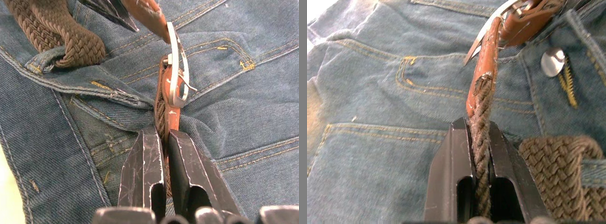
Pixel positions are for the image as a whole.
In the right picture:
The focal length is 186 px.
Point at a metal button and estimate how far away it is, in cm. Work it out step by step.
Position in the image: (552, 61)
Edge pixels: (553, 48), (553, 77)
Span in pixels = 77 - 48 = 29 px
Physical span ≈ 1.8 cm
Depth = focal length × physical span / span in pixels = 186 × 1.8 / 29 = 11.5 cm
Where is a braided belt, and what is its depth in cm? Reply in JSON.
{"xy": [481, 107], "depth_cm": 6.8}
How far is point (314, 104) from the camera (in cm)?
20.0
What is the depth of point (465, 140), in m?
0.069
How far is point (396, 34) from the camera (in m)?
0.208
